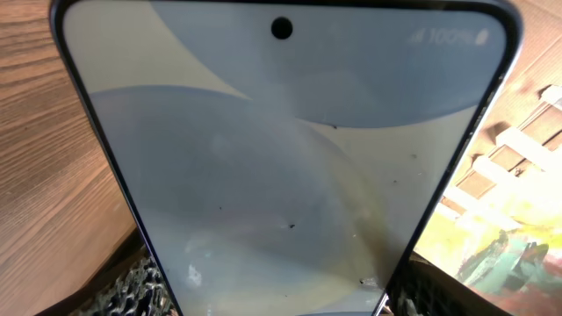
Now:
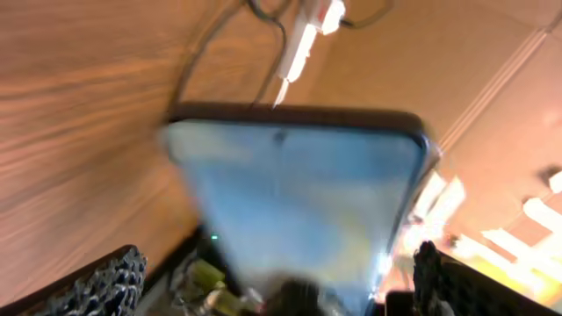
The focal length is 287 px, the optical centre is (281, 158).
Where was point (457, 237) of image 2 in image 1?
hidden
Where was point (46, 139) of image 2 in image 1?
out of view
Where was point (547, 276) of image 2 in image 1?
[488, 222]
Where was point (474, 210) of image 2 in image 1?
hidden
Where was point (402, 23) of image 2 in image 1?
out of view
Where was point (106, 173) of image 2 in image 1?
[3, 168]
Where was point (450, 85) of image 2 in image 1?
hidden
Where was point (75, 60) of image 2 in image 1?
out of view
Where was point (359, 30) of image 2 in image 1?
out of view
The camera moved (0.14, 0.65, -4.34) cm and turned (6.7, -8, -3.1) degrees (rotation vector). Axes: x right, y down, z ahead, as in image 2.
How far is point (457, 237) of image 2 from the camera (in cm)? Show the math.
Match in image 1: hidden, so can't triangulate
Depth ≈ 95.6 cm
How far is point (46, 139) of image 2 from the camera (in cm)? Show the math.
Match in image 1: out of view, so can't triangulate
Depth ≈ 17.0 cm
